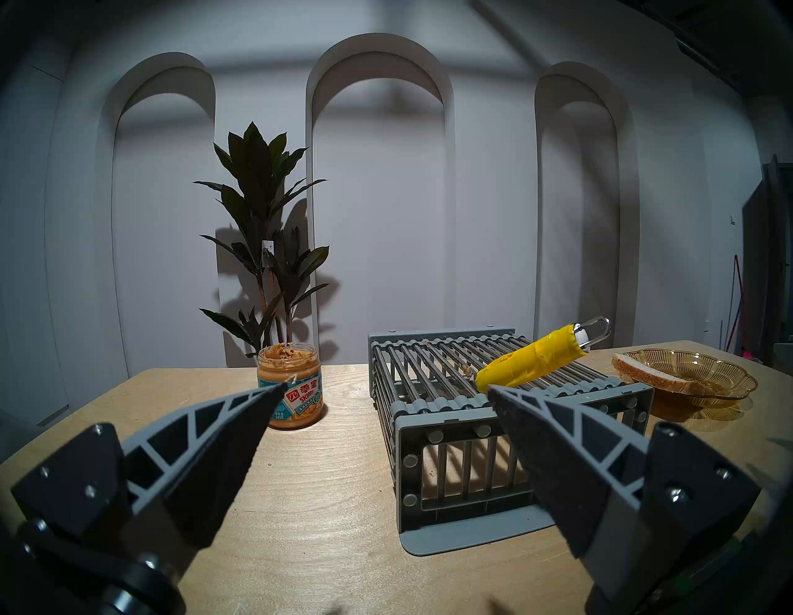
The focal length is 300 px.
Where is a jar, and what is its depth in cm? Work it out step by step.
Pixel: (287, 361)
Endpoints: (286, 343), (295, 428)
Span in the image = √((295 - 286)² + (428 - 343)²) = 85 px
Actual span ≈ 10.3 cm
Depth = focal length · actual span / span in the image = 300 · 10.3 / 85 = 36.4 cm
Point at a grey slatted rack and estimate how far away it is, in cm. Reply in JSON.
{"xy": [455, 502], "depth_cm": 20.7}
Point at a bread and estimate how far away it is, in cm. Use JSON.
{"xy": [623, 364], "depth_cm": 36.1}
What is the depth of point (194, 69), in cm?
151.1
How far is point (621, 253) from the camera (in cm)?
191.3
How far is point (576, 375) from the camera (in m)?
0.273
